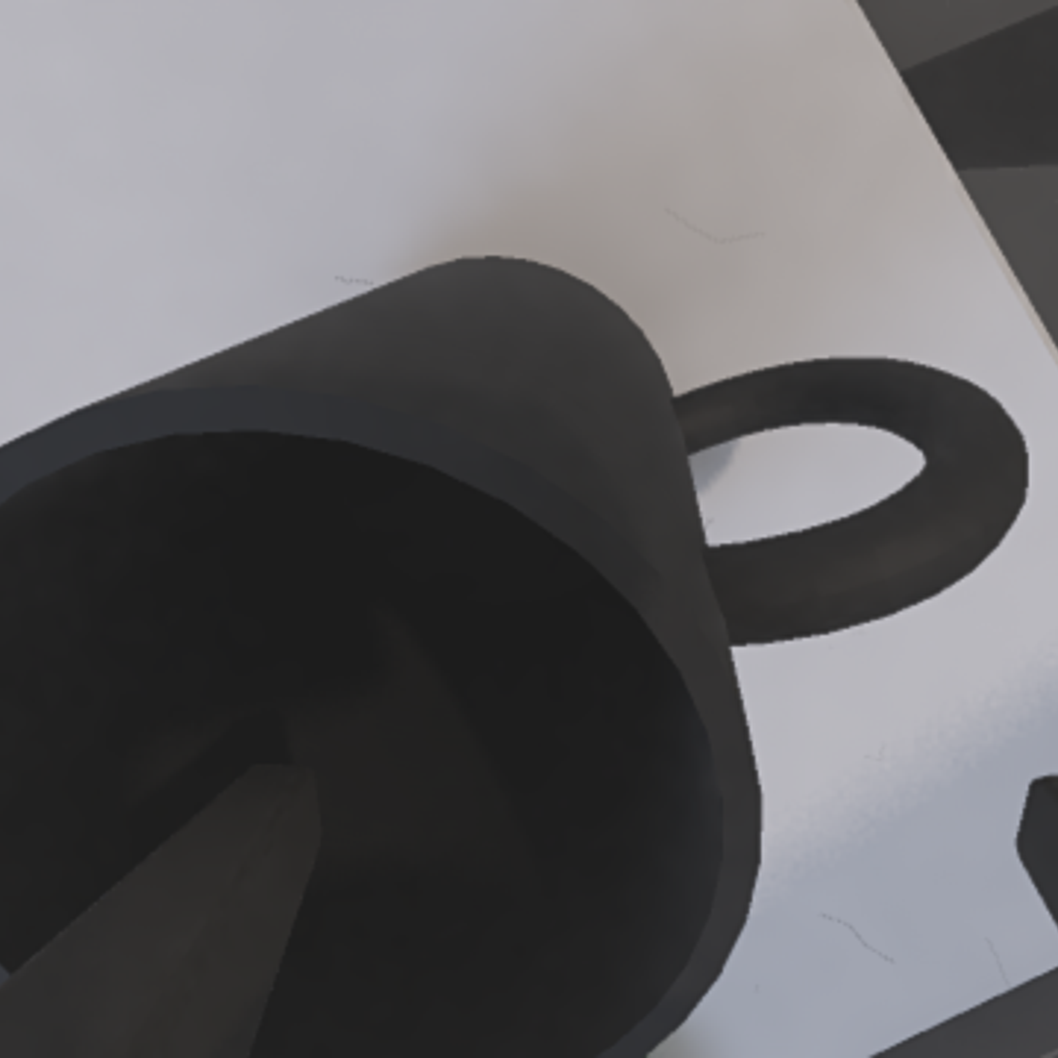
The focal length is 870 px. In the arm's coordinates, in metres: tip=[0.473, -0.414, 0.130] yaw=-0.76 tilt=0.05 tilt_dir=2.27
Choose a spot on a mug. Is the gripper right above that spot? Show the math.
Mug: at (398, 653)
Going straight down, the gripper lands at: (649, 507)
Gap right in the image: about -0.045 m
Gap up in the image: about -0.019 m
Image right, in the arm's axes = (cos(yaw), sin(yaw)) = (cos(-0.76), sin(-0.76)) = (0.725, -0.689)
Image up, in the arm's axes = (-sin(yaw), cos(yaw)) = (0.689, 0.725)
Move = gap right * image right + gap up * image up = -0.045 * (0.725, -0.689) + (-0.019) * (0.689, 0.725) = (-0.046, 0.017) m
New position = tip + move = (0.473, -0.414) + (-0.046, 0.017) = (0.427, -0.397) m
Length of the move = sqrt((-0.046)^2 + 0.017^2) = 0.049 m
Lined up (within 0.02 m)? 0.049 >= 0.02, so no
